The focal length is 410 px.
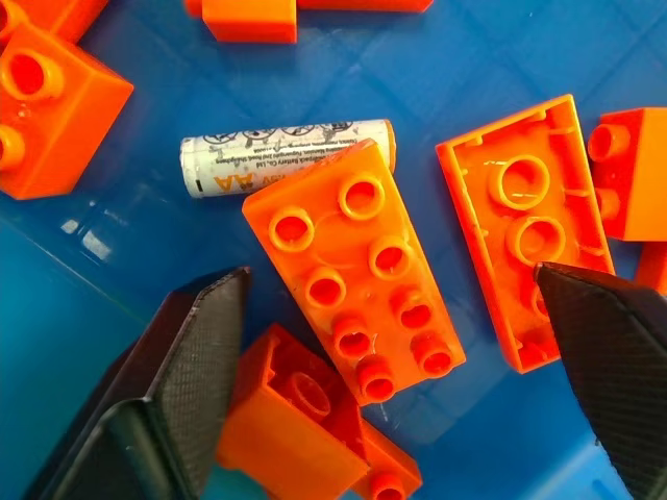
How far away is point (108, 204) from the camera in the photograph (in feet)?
0.332

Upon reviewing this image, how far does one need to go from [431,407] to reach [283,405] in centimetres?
5.6

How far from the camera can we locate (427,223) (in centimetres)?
10.9

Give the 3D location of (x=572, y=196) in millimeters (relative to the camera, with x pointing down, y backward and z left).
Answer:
(-13, -101, -61)

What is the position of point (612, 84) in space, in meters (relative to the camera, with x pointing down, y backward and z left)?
(-0.043, -0.107, -0.075)

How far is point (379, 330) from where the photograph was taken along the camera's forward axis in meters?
0.095

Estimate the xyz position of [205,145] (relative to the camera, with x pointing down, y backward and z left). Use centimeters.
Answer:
(-2.4, -9.3, 2.8)

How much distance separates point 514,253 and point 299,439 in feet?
0.221

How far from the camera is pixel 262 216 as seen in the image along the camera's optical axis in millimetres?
85

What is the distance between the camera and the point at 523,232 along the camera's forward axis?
10.4cm

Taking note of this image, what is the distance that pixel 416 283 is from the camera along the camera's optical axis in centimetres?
9.2

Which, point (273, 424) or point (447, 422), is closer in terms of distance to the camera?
point (273, 424)

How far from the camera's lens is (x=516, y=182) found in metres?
0.101

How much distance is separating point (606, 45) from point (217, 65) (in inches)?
3.90

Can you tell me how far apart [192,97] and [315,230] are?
4.6cm

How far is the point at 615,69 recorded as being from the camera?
0.106m

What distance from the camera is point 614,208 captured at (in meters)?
0.102

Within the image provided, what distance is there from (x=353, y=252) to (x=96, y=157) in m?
0.066

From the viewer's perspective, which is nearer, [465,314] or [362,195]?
[362,195]

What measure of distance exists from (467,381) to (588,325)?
0.167 ft

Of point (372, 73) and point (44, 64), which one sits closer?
point (44, 64)
